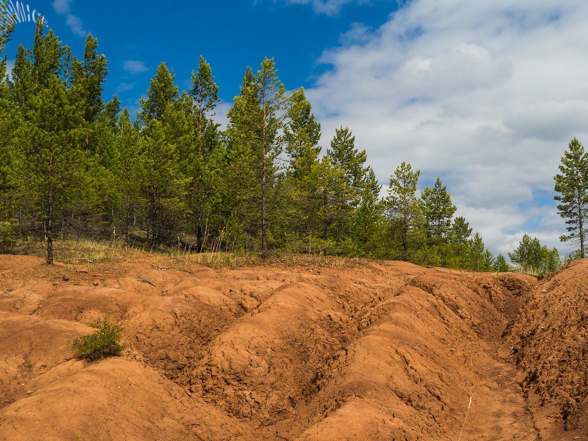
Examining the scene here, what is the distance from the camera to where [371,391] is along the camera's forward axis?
6648 millimetres

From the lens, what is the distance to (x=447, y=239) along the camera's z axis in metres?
39.2

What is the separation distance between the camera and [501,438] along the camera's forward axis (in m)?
6.30

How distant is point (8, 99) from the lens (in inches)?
1333

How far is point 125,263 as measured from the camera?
16.7m

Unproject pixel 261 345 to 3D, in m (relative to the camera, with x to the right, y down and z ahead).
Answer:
(-0.76, 2.94, 8.15)

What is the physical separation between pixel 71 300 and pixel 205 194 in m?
19.8

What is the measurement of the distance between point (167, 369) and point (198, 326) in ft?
4.60

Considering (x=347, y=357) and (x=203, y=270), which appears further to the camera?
(x=203, y=270)

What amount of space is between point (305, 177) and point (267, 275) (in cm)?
1360

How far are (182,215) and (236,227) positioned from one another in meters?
6.02

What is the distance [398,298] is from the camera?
10.5 metres

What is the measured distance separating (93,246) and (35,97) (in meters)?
8.75

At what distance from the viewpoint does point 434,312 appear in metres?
10.5

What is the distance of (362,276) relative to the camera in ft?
47.6

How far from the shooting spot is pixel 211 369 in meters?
7.69

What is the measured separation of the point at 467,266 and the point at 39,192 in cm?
3937

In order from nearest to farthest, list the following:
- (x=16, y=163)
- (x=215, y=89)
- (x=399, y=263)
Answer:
(x=16, y=163), (x=399, y=263), (x=215, y=89)

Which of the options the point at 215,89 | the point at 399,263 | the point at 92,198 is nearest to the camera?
the point at 399,263

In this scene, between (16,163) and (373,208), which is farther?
(373,208)

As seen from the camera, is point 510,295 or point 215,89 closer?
point 510,295

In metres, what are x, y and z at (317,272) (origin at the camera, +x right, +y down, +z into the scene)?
(1.04, 2.35, 15.45)

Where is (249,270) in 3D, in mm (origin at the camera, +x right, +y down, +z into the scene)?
(-2064, 2311, 16029)
